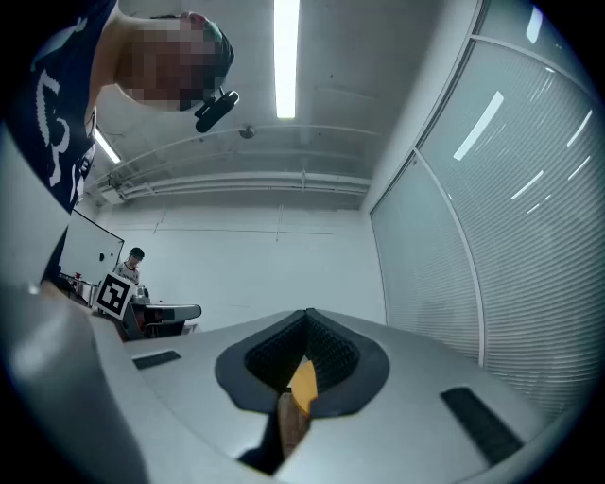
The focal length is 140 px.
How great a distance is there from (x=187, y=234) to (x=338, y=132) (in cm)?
309.9

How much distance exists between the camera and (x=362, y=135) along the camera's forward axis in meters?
2.040

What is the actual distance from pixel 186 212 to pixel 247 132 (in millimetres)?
1914

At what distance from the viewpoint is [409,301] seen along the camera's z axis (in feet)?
3.666

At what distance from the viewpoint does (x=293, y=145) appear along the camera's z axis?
2.207 metres

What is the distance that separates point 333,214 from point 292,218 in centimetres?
67.6

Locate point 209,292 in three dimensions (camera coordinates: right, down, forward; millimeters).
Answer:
(-1306, 717, 1686)

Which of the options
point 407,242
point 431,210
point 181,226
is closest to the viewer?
point 431,210

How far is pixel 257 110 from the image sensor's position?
156.6 centimetres

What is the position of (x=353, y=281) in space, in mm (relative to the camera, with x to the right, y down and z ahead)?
(650, 553, 1839)

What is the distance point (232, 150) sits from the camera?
7.188ft

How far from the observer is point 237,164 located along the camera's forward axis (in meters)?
2.405

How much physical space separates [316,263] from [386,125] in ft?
6.785

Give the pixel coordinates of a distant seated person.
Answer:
(136, 261)

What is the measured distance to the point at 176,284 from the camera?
168.0 cm

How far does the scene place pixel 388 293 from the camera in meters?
1.498

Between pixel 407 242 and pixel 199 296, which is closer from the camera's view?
pixel 407 242

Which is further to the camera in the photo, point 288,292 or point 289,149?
point 289,149
